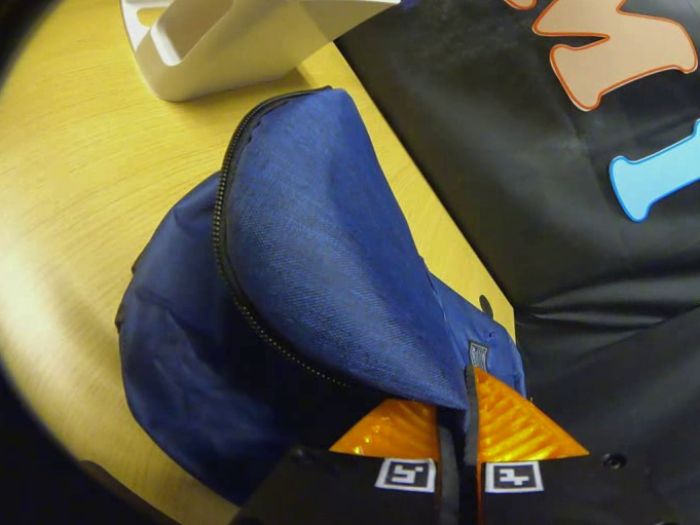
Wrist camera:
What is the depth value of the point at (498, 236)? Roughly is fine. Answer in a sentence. In camera coordinates, the point at (498, 236) has a depth of 627mm.
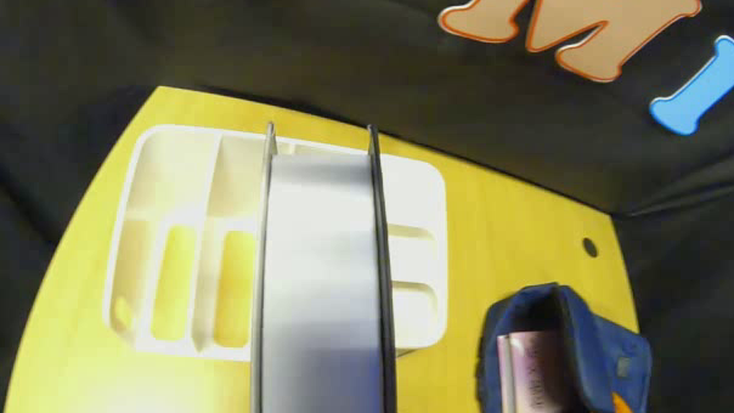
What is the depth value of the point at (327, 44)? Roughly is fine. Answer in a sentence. In camera coordinates, the point at (327, 44) has a depth of 537mm.
